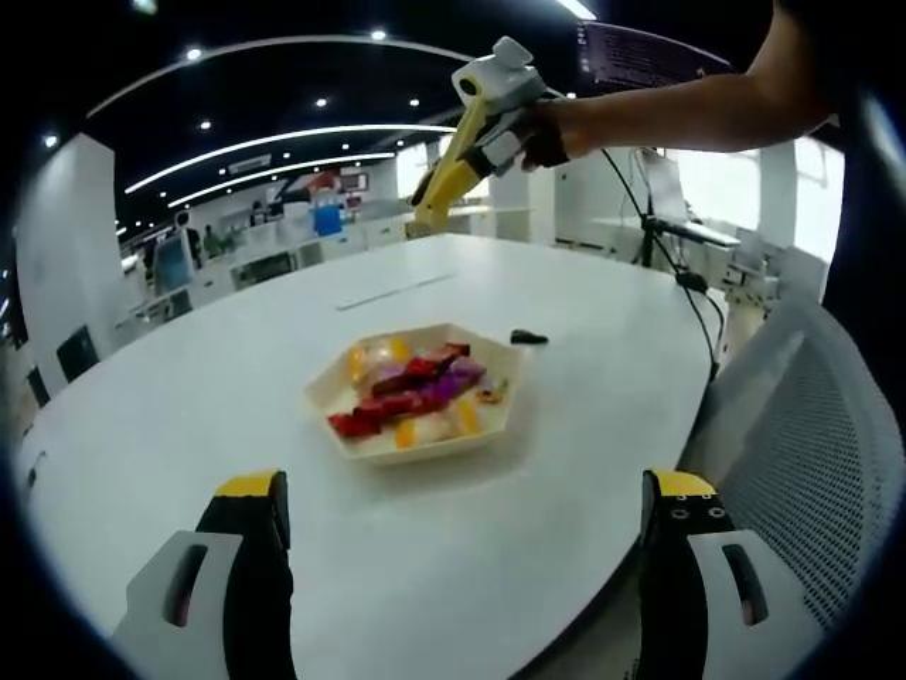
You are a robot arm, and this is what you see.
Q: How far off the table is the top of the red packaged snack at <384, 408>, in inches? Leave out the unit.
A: 1.3
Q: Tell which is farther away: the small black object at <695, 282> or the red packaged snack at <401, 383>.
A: small black object
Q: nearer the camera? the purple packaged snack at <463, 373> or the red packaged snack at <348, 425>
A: red packaged snack
